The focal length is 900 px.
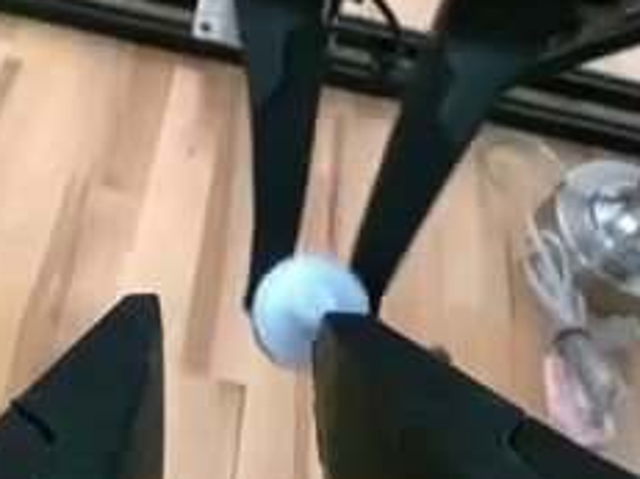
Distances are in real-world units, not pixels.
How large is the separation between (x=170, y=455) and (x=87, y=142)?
0.241m

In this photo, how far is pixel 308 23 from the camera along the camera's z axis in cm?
15.2

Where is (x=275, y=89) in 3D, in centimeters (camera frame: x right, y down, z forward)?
(-0.8, -2.6, 15.4)

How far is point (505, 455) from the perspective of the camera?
73 mm

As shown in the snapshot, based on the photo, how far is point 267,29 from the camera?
153 millimetres

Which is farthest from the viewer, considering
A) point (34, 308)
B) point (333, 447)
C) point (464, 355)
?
point (464, 355)

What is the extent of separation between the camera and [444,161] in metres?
0.153

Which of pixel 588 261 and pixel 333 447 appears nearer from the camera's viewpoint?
pixel 333 447

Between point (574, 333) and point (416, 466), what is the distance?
0.577m

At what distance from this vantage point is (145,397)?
0.078 m

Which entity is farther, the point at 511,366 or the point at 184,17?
the point at 184,17

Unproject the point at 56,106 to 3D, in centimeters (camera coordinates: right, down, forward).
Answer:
(-19.8, -10.0, 65.1)

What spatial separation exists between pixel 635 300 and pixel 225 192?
0.294 meters

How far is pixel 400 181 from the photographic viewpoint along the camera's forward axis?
0.508 feet

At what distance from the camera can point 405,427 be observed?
8.1 cm

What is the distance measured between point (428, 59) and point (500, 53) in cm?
1.1

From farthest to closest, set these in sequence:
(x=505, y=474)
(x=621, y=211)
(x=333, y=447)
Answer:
1. (x=621, y=211)
2. (x=333, y=447)
3. (x=505, y=474)

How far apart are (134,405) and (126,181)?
0.573m

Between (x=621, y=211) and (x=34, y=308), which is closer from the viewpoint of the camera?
(x=34, y=308)

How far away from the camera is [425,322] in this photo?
639 mm

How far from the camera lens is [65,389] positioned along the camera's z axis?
77 millimetres

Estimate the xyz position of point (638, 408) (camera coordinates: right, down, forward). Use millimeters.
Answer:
(208, 112, 651)
